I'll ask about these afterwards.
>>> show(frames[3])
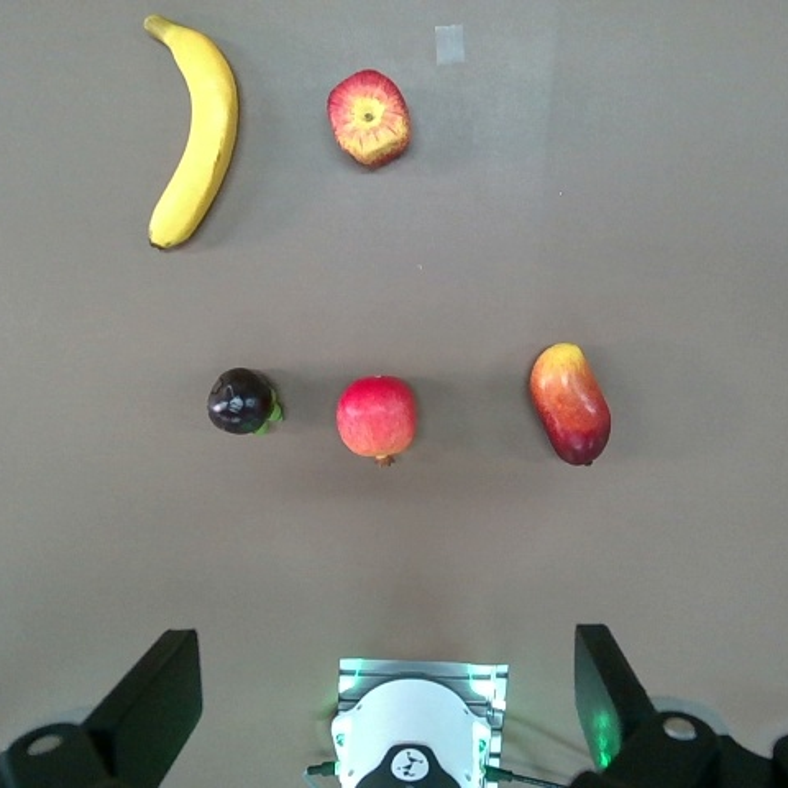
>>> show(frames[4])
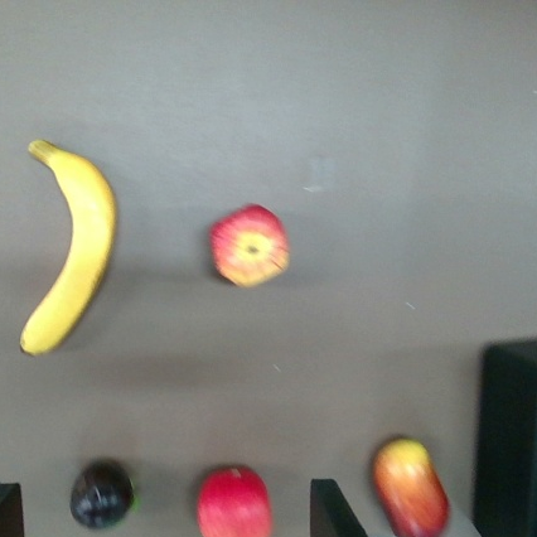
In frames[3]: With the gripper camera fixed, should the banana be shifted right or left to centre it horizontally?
Right
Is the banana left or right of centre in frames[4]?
Left
